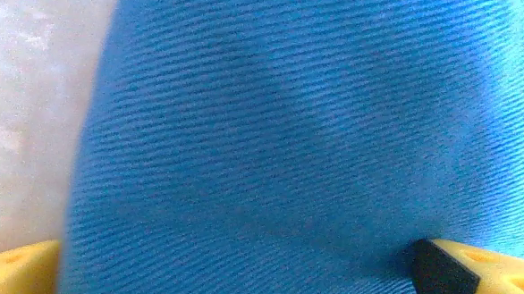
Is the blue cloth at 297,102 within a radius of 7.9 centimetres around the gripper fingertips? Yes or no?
yes
